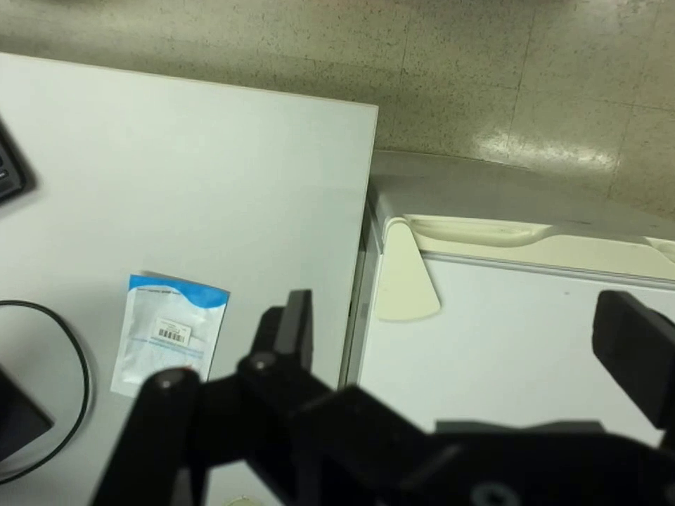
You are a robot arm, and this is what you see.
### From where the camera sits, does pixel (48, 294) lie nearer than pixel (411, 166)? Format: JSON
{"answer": true}

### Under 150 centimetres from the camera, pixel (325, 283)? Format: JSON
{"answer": true}

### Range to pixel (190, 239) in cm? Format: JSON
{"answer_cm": 76.7}

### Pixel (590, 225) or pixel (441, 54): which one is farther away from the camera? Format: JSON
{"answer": "pixel (441, 54)"}

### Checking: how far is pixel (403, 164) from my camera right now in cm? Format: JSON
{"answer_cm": 109.7}

